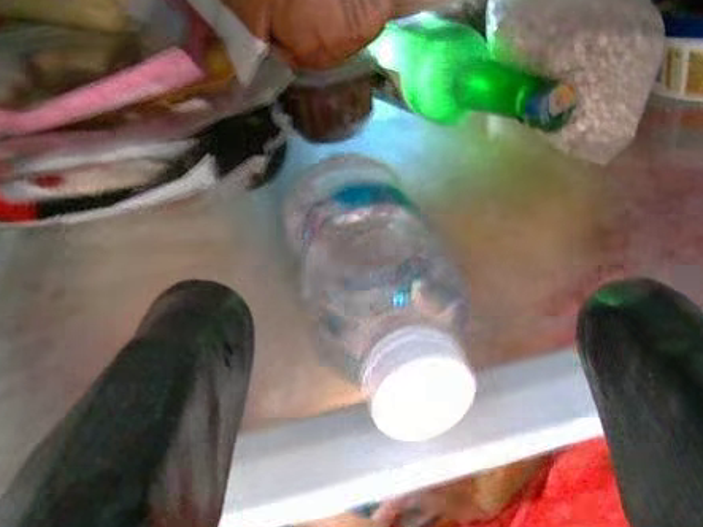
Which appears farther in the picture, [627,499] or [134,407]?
[627,499]

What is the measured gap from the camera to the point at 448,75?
41.3cm

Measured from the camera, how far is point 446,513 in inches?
13.25

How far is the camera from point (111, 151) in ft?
1.130

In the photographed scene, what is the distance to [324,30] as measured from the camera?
0.356 meters

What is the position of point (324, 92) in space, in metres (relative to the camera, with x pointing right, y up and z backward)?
(-0.016, 0.105, -0.402)

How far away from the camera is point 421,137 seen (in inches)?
17.20

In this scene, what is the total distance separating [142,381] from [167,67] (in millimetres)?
300

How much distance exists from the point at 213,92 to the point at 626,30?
0.768 feet

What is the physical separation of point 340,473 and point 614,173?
250 mm

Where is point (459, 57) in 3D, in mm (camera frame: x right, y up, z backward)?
(69, 131, -411)

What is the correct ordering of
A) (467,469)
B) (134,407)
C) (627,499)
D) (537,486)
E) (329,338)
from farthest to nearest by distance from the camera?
(537,486), (329,338), (467,469), (627,499), (134,407)

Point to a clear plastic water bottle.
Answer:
(373,278)

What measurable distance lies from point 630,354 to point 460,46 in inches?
14.26

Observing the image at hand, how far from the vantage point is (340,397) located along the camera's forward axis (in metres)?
0.223

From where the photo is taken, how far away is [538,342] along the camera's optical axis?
24.0cm

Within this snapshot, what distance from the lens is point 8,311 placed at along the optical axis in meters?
0.295

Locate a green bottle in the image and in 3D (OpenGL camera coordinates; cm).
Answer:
(464, 72), at (7.2, 12.2, -41.2)

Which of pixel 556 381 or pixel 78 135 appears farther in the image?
pixel 78 135
